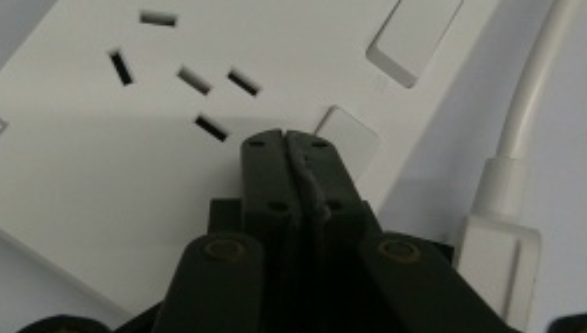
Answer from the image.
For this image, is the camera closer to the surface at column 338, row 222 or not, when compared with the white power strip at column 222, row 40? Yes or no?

Yes.

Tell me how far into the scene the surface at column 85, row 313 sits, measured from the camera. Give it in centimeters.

12 cm.

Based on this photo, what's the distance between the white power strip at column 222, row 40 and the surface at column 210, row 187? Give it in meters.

0.03 m.

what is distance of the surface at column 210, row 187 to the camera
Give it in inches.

4 in.

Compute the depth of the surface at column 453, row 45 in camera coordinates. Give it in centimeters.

13 cm.

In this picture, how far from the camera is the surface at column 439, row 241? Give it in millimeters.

145 mm.

